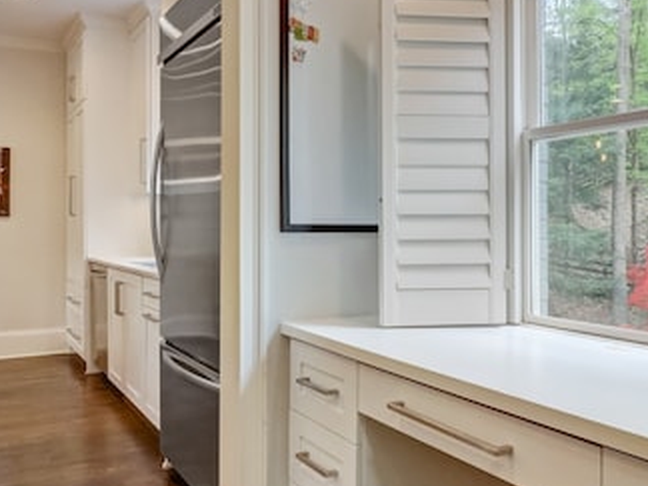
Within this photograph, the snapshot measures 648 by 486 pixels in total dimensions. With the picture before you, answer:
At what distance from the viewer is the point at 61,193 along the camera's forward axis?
5.19 meters

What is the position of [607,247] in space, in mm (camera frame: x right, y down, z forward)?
(812, 11, 1801)

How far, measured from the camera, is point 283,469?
190cm

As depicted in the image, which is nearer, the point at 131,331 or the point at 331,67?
the point at 331,67

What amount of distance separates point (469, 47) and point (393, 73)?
257 millimetres

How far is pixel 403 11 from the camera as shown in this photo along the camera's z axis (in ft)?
5.92

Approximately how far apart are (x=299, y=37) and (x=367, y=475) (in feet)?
4.30

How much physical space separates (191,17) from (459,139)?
1.17 m

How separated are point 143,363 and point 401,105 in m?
2.18

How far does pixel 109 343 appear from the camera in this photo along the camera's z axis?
3967 millimetres

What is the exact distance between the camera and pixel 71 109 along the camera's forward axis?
5.00 metres

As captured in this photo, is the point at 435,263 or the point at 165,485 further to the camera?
the point at 165,485

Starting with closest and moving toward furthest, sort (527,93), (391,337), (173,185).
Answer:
(391,337) → (527,93) → (173,185)

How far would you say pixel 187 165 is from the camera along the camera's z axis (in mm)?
2301

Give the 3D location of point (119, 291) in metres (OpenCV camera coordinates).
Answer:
(-1.30, 0.30, 3.70)

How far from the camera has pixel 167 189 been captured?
8.21ft

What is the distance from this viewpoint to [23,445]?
2.94 m

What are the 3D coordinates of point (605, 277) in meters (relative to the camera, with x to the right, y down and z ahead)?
(0.81, 0.10, 1.80)

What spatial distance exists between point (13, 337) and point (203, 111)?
12.4 feet

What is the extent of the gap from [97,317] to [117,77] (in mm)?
1886

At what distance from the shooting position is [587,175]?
1.86m

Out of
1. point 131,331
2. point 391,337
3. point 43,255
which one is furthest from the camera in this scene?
point 43,255

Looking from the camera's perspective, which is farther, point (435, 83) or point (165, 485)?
point (165, 485)
